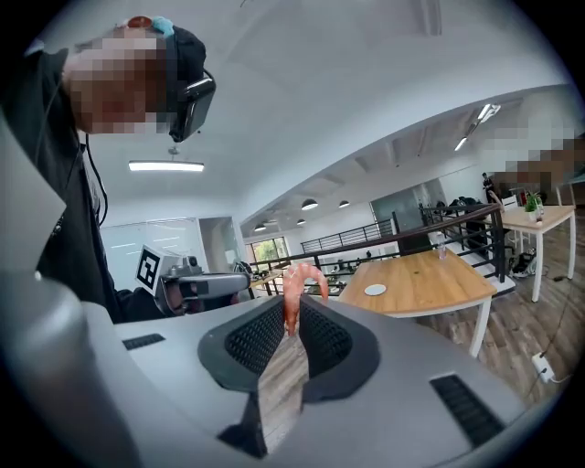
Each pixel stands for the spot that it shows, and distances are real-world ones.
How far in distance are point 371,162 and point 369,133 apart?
4.130 meters

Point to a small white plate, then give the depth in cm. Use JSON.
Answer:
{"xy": [375, 291], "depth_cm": 87.3}

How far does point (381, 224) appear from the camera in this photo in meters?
5.552

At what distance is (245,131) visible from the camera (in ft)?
6.932

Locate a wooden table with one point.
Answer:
(438, 274)

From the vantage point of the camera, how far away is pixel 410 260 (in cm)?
106.7

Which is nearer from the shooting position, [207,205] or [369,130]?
[369,130]

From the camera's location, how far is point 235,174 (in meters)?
3.152

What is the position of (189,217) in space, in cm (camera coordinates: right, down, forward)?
(-210.7, -36.1, 249.2)

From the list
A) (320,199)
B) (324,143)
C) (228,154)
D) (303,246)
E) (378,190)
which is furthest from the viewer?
(303,246)

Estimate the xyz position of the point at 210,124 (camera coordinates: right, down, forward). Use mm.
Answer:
(-1326, -1799, 1737)

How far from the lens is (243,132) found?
214.5cm

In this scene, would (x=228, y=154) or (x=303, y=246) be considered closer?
(x=228, y=154)

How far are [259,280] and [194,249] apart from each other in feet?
4.937

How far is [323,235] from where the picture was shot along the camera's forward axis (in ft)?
24.571

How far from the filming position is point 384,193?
517.3 cm

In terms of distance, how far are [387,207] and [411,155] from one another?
2.381 metres

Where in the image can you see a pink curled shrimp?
(298, 284)

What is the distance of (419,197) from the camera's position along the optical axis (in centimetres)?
443.4

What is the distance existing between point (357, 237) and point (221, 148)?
627.0cm
